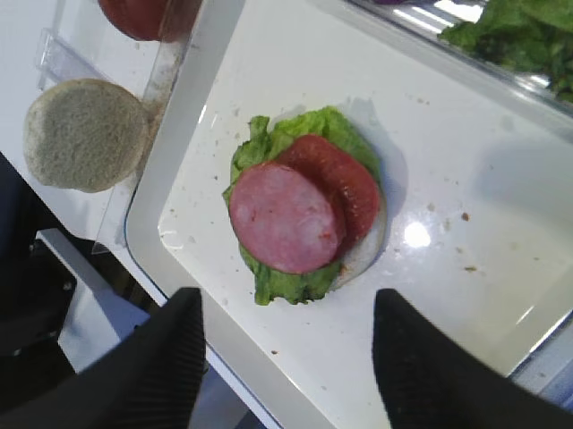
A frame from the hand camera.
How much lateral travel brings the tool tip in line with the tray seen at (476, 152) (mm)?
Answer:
92 mm to the right.
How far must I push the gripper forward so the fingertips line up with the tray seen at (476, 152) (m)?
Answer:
0.11 m.
